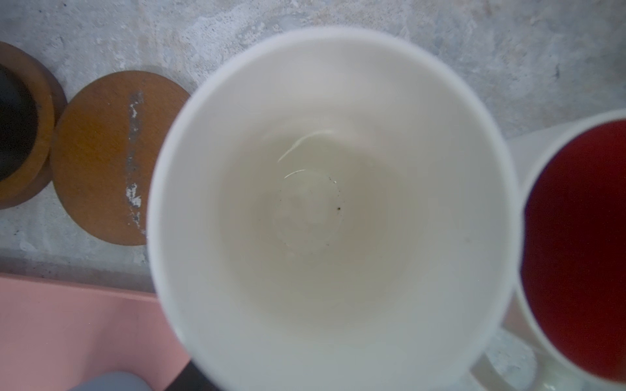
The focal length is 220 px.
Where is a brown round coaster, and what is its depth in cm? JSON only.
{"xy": [118, 117], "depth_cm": 15.1}
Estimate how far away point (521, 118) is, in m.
0.163
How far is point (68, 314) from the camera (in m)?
0.154
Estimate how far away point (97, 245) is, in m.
0.159
